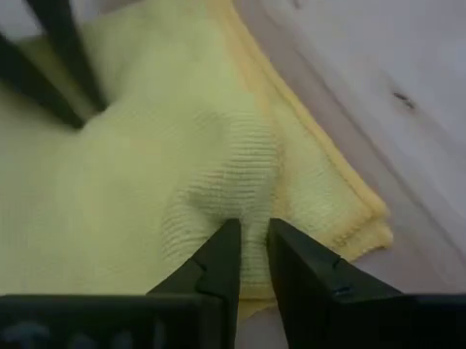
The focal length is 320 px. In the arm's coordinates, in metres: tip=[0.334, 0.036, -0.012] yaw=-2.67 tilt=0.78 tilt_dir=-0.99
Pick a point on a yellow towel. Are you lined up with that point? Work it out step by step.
Yellow towel: at (71, 212)
Where the gripper would land if lowered straight down: (254, 232)
Error right in the image ≈ -0.071 m
Error up in the image ≈ 0.010 m
Image right, in the arm's axes = (cos(yaw), sin(yaw)) = (cos(-2.67), sin(-2.67)) = (-0.891, -0.454)
Image up, in the arm's axes = (-sin(yaw), cos(yaw)) = (0.454, -0.891)
Move = error right · image right + error up · image up = -0.071 · (-0.891, -0.454) + 0.010 · (0.454, -0.891) = (0.068, 0.023) m
Goal = tip + move = (0.334, 0.036) + (0.068, 0.023) = (0.402, 0.059) m
Length of the move = √(0.068² + 0.023²) = 0.072 m
Lined up (within 0.02 m)? 0.072 ≥ 0.02, so no
